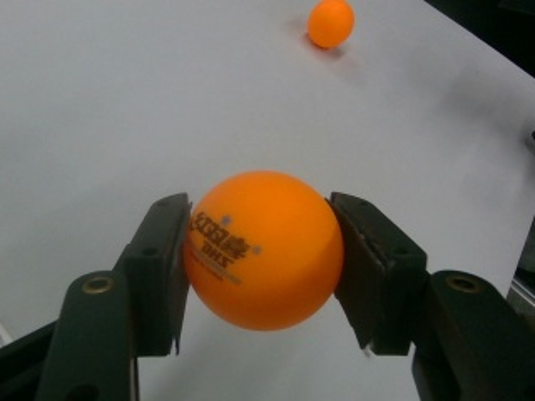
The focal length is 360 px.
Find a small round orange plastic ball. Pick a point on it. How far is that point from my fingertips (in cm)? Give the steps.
Where the fingertips would meet: at (257, 221), depth ≈ 11.2 cm
Small round orange plastic ball: at (331, 20), depth ≈ 30.4 cm
Ahead = object depth - fingertip depth = 30.4 - 11.2 = 19.2 cm
Right of the fingertips ≈ 8.1 cm
Down from the fingertips ≈ -15.8 cm
Straight-line distance = √(ahead² + right² + down²) = √(19.2² + 8.1² + (-15.8)²) = 26.2 cm
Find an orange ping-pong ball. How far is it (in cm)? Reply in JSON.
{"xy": [261, 248], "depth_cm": 6.9}
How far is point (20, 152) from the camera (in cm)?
18.6
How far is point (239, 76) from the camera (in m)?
0.274
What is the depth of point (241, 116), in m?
0.250
